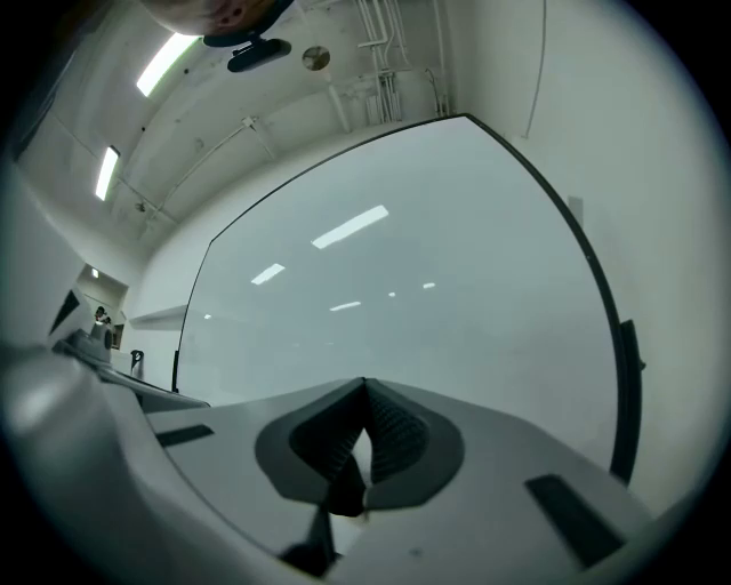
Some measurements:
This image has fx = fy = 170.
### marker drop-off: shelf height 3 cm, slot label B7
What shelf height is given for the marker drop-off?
3 cm

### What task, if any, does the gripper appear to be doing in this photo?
The gripper is pointed at a blank whiteboard, but no clear task is under way yet.

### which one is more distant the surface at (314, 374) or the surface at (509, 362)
the surface at (314, 374)

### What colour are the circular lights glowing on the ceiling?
The glowing ceiling lights are not circular; they are long, rectangular and white.

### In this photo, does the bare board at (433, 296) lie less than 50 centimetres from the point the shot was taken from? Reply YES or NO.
YES

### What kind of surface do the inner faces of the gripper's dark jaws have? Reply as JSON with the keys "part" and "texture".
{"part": "inner jaw faces", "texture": "fine, bumpy grid-like texture"}

